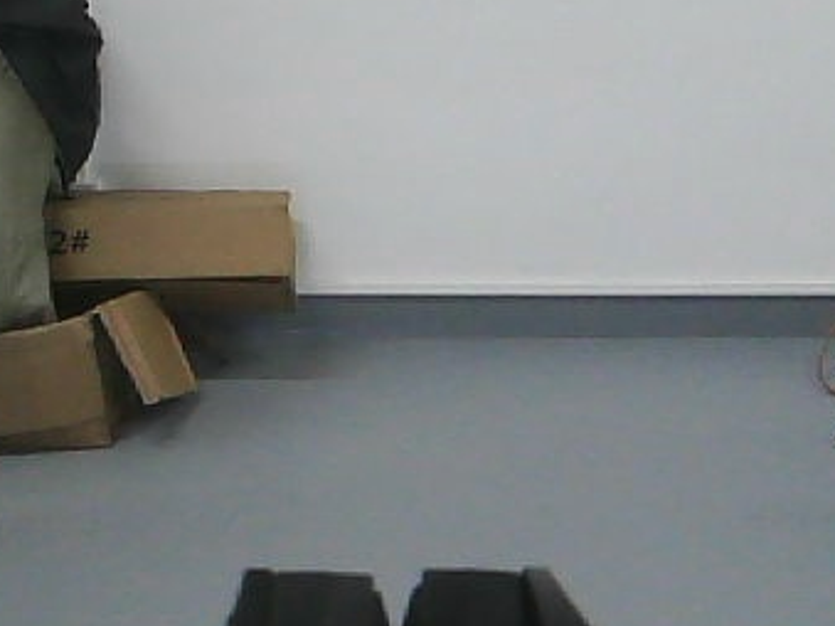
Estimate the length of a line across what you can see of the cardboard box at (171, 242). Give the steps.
True size ≈ 24.4 cm
Edges: (171, 191), (171, 311)
Apparent size = 311 - 191 = 120 px
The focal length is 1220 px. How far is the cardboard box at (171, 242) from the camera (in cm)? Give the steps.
Distance from the camera = focal length * true size / apparent size = 1220 * 24.4 / 120 = 248.1 cm
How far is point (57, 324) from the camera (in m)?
2.11
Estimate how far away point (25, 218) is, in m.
2.16
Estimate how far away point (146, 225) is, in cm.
236.9
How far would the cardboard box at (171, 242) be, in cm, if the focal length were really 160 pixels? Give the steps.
Distance from the camera = focal length * true size / apparent size = 160 * 24.4 / 120 = 32.5 cm
